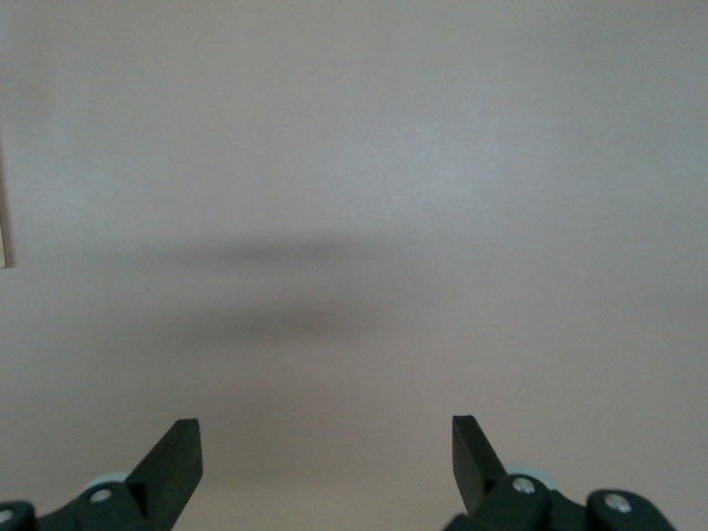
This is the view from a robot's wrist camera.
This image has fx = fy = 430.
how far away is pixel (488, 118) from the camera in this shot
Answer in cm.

51.9 cm

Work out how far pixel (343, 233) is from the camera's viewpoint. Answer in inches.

21.4 in

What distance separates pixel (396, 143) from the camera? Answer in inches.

20.7 in

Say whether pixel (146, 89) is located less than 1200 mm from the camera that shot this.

yep

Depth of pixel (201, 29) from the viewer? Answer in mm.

510 mm

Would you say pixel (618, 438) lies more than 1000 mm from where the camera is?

nope

